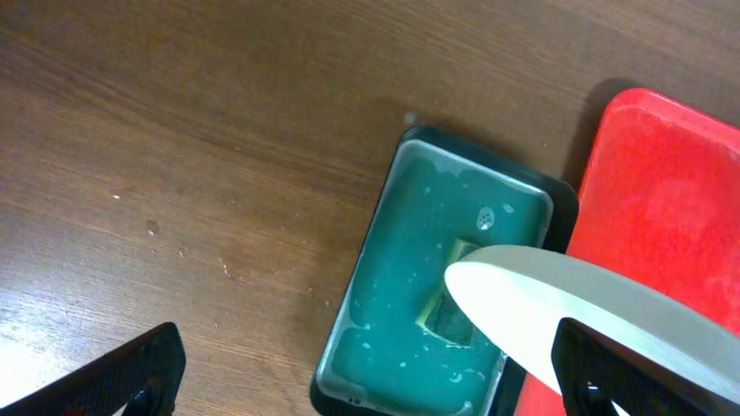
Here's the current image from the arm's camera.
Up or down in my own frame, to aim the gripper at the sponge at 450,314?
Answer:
down
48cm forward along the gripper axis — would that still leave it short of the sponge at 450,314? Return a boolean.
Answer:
False
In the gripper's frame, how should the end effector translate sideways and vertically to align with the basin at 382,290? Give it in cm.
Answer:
1.0 to the right, then 15.7 down
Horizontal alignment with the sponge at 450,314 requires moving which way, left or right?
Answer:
right
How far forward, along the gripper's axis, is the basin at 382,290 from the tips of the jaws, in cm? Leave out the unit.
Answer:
21.9
